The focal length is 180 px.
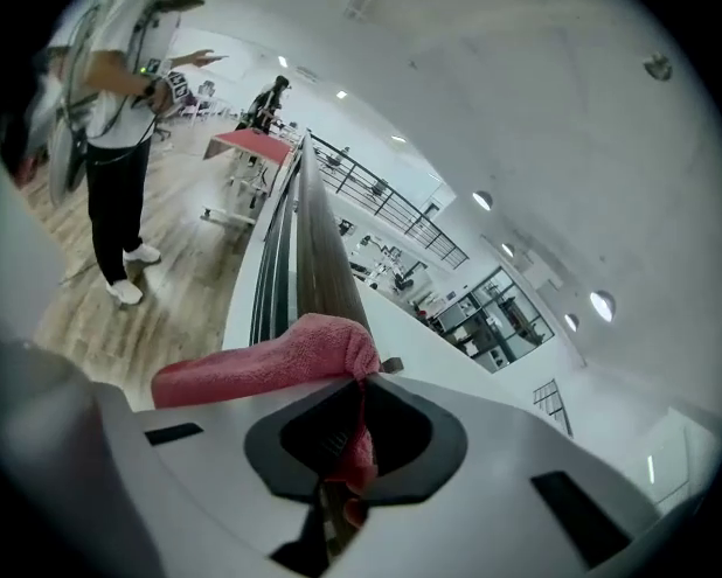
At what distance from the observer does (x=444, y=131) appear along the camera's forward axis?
3.071 meters

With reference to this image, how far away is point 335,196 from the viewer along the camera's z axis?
4.045 m

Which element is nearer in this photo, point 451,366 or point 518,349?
point 451,366

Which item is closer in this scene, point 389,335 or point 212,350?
point 212,350

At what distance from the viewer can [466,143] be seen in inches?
122.80

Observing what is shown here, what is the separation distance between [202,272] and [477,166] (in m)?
5.828

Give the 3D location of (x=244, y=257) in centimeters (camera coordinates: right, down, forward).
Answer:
(-97.9, -26.5, 133.3)

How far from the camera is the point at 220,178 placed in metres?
1.946

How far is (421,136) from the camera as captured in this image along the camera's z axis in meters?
3.365

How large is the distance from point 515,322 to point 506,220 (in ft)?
12.875

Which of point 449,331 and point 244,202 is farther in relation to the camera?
point 449,331

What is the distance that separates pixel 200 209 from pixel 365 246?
577.1 centimetres

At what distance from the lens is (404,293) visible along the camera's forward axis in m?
9.222

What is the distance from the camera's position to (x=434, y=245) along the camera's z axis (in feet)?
21.493

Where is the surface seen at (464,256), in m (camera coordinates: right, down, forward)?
(4.744, -1.496, 7.451)

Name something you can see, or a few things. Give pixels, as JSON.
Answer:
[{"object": "red cloth", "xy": [265, 363]}]

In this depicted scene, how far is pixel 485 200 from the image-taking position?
10.650 ft

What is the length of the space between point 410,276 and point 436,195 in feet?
15.195
